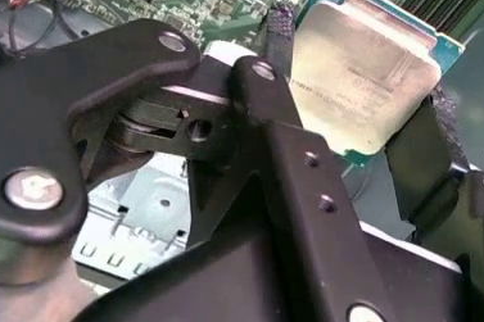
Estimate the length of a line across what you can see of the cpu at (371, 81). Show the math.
Real span ≈ 4.2 cm
Endpoints: (293, 33), (415, 108)
Span in pixels = √((415 − 293)² + (108 − 33)²) = 143 px
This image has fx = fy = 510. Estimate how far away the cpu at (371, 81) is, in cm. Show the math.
Distance = focal length × real span / span in pixels = 510 × 4.2 / 143 = 15.0 cm
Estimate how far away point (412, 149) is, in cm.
14.6
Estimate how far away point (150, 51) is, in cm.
9.7
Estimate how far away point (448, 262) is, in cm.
9.4
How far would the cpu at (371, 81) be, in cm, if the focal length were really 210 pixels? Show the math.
Distance = focal length × real span / span in pixels = 210 × 4.2 / 143 = 6.2 cm
